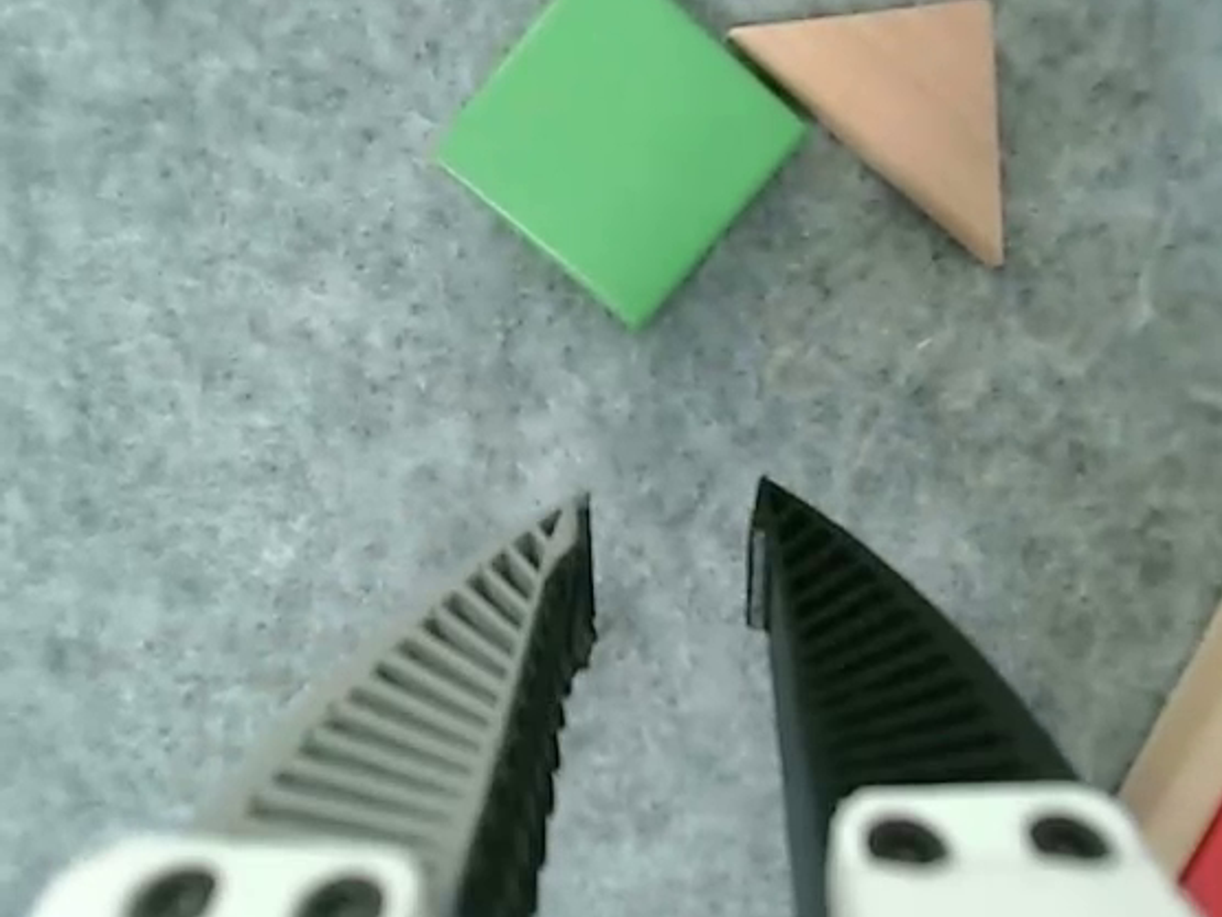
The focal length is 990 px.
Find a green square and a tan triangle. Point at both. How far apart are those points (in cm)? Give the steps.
Green square: pixel (618, 137), depth: about 12.6 cm
Tan triangle: pixel (902, 82), depth: about 13.0 cm
Offset across the image: about 3.8 cm
Depth offset = 13.0 - 12.6 = 0.4 cm
Total distance = sqrt(offset across the image^2 + depth offset^2) = sqrt(3.8^2 + 0.4^2) = 3.8 cm
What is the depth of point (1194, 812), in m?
0.15
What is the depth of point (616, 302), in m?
0.13
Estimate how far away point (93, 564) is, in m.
0.14
